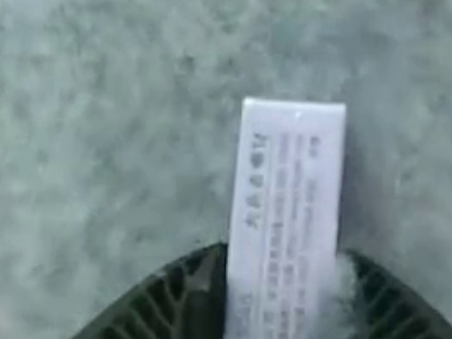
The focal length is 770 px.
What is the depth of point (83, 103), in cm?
15.4
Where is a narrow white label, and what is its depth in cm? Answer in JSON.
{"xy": [278, 310], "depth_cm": 12.3}
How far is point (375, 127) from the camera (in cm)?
14.1
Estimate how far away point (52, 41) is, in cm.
15.6
